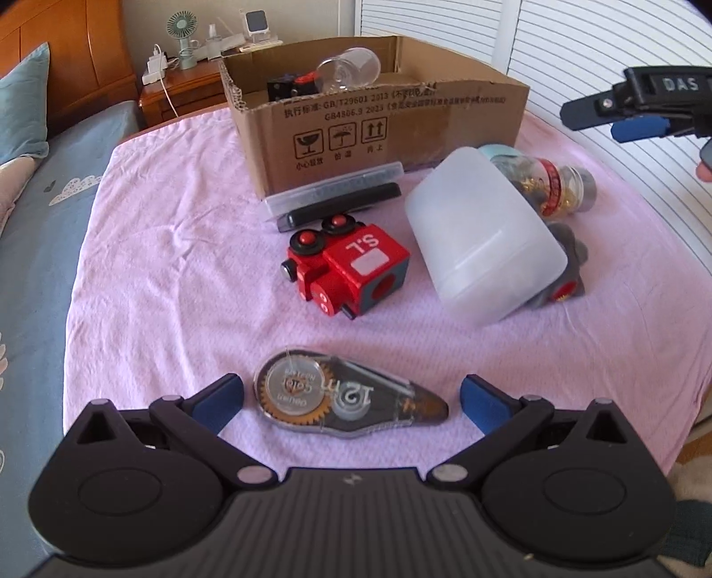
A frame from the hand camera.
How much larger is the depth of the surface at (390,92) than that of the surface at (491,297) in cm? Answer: About 4.4 cm.
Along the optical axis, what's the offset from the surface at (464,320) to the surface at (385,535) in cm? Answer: About -11.4 cm.
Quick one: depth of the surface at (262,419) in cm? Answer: About 14.1 cm.
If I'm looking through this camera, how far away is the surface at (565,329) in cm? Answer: About 16.7 cm.
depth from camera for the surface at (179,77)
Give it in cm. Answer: About 68.6 cm.
